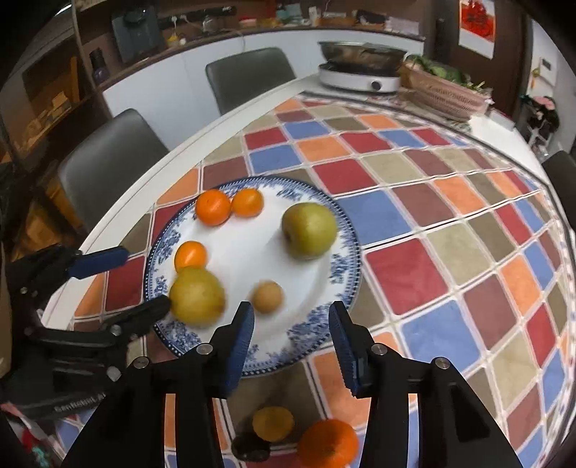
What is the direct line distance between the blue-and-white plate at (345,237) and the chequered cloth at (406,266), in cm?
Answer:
Approximately 6.5 cm.
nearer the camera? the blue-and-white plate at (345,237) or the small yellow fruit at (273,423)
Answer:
The small yellow fruit.
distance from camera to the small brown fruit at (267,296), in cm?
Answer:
Approximately 16.4 cm.
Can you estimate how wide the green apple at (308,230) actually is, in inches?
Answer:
Approximately 1.8 in.
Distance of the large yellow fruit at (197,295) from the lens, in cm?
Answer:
Approximately 15.1 cm.
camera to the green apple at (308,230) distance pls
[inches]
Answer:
Approximately 6.7 in.
